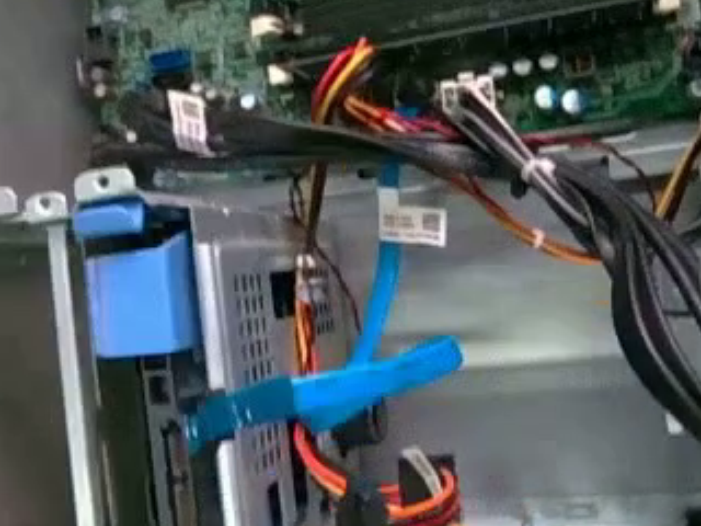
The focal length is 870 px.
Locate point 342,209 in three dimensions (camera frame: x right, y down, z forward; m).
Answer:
(-0.004, -0.022, 0.361)

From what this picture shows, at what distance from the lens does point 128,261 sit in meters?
0.218

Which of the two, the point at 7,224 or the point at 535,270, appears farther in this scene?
the point at 535,270

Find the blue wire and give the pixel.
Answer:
(320, 395)

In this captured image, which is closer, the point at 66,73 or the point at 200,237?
the point at 200,237

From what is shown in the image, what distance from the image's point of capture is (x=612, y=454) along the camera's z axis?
34.3 centimetres

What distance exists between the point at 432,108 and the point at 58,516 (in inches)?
7.71

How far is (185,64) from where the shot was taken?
14.06 inches

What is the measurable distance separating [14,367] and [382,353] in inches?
5.74

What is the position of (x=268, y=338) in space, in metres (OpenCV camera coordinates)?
(-0.025, 0.023, 0.267)

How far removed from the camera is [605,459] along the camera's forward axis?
0.344 m

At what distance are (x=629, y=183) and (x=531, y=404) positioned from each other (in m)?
0.093

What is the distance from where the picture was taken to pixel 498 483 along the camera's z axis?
1.157 feet

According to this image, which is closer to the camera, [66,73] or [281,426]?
[281,426]

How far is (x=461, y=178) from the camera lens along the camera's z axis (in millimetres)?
306

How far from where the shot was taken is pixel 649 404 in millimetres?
339

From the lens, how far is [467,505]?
354mm

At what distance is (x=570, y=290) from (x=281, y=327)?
12.5 centimetres
